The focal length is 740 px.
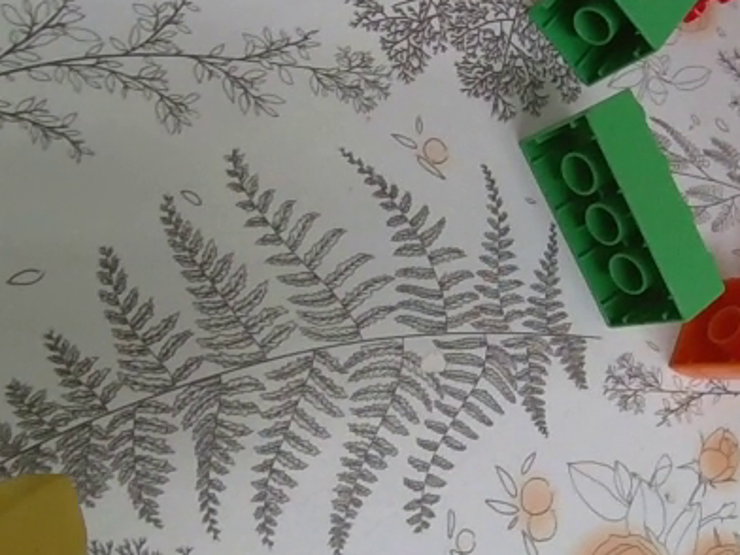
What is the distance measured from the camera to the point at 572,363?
214 mm

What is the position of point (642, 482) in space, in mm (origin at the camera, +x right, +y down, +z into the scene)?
(83, 62, 219)

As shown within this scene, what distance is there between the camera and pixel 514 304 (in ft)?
0.685

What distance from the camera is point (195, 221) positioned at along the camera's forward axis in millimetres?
177

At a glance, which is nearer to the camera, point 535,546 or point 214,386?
point 214,386

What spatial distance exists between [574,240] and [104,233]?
5.12 inches

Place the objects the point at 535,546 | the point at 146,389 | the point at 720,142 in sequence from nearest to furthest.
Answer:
the point at 146,389, the point at 535,546, the point at 720,142

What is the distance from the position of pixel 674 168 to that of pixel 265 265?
14.5 centimetres

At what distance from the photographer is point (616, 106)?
0.192m

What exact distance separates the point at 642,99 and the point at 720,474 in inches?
4.96

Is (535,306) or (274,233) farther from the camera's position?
(535,306)

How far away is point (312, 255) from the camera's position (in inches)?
7.37

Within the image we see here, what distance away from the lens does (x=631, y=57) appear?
209 mm

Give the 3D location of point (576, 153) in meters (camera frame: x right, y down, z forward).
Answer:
(0.058, -0.035, 0.200)

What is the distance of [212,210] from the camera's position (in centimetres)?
17.9

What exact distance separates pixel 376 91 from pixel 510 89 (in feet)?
0.146

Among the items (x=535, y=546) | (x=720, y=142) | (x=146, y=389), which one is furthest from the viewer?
(x=720, y=142)

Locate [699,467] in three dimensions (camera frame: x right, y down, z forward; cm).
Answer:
(10.5, 6.0, 22.9)

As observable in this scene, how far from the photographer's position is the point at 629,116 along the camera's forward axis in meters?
0.193

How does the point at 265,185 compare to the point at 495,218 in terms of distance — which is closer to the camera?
the point at 265,185

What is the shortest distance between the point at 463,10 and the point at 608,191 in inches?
2.72

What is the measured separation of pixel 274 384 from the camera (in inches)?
7.08

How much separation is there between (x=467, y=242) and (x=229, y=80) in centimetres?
7.7
